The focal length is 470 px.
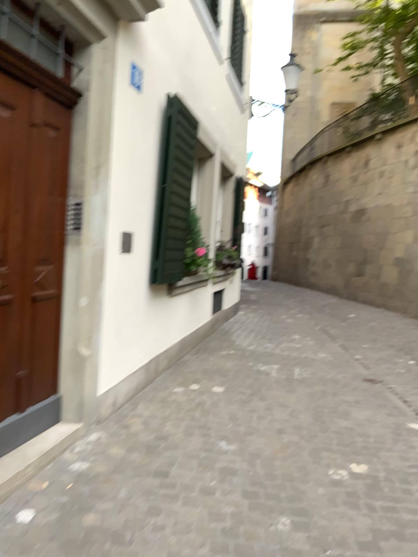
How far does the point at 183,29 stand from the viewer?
14.2 ft

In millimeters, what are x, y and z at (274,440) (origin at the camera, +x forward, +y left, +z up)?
(3069, -429, -1055)

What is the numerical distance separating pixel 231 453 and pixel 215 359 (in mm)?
2019

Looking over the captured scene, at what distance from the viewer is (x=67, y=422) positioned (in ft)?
9.17

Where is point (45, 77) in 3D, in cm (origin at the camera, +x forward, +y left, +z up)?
(236, 83, 102)

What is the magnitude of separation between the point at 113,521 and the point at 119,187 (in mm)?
1903

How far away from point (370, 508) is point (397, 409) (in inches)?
54.0

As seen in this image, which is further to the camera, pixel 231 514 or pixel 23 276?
pixel 23 276

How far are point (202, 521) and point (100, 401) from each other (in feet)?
4.10

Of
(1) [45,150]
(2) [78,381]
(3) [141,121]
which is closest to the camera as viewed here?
(1) [45,150]

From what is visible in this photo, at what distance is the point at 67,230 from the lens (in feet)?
8.91

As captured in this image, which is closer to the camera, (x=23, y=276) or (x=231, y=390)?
(x=23, y=276)

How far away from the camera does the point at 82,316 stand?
2897 millimetres

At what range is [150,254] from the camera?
364 cm

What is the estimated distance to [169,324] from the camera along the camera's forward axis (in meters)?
4.17

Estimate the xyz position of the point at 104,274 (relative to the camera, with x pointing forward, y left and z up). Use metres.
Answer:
(2.96, 0.66, 0.03)

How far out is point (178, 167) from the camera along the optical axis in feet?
12.6

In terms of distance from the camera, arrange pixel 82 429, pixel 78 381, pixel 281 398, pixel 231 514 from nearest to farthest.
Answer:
pixel 231 514 < pixel 82 429 < pixel 78 381 < pixel 281 398

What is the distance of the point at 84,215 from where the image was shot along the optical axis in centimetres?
282

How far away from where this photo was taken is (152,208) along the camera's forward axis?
11.8ft

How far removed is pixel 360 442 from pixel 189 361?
6.38 feet

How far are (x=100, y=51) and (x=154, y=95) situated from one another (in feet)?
2.48

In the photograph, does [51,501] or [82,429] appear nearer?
[51,501]
